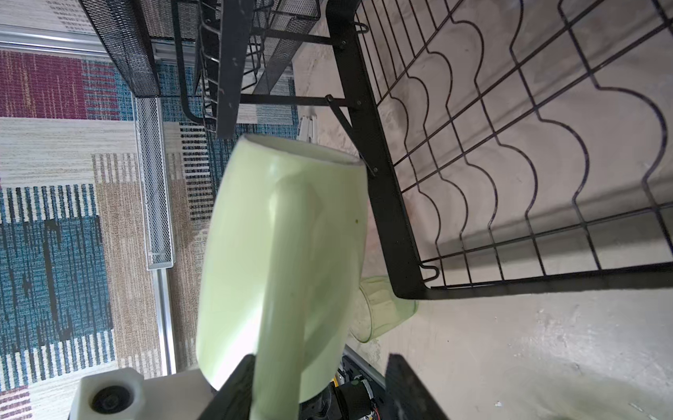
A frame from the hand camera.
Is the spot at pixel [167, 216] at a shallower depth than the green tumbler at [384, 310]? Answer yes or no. No
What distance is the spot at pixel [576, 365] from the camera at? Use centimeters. It's about 24 centimeters away.
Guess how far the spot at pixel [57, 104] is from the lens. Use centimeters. About 58 centimeters from the camera.
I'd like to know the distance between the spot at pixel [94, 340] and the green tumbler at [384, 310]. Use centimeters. Somewhere around 69 centimeters.
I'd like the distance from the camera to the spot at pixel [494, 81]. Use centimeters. Roughly 26 centimeters from the viewpoint.
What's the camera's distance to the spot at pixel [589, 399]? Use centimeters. Around 23 centimeters.
